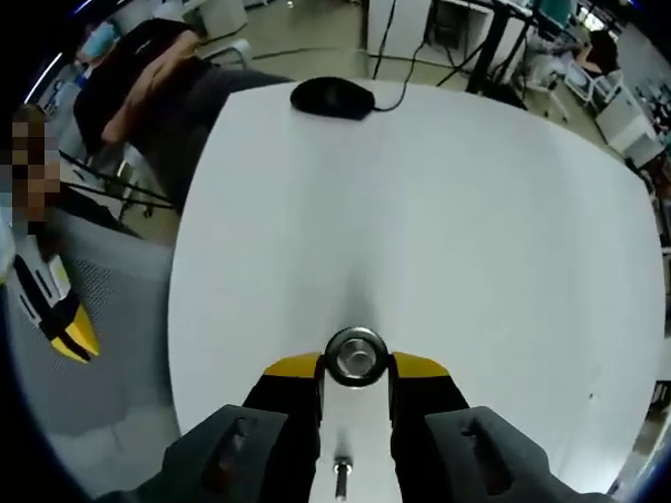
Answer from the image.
> Verify: the spot at (217, 273) has smaller depth from the camera than the washer at (356, 357). Answer yes or no.
no
> the depth at the spot at (337, 355)?
Its depth is about 5 inches.
> By what amount is the spot at (267, 195) deeper than the spot at (314, 368)?
It's 6 inches farther away.
> Need the closer of the spot at (161, 213) and the spot at (374, 53) to the camera.
The spot at (161, 213), I think.
> Give me the range from the camera to the spot at (236, 237).
Depth: 9 inches.
